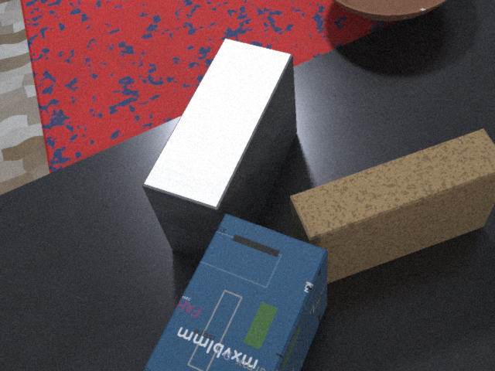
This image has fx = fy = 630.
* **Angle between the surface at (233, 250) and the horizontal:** 0°
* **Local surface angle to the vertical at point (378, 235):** 0°
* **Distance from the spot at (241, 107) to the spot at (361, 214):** 6.8 cm
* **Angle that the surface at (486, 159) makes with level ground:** 0°
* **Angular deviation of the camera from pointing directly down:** 32°
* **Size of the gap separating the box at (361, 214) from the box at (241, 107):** 2.2 cm
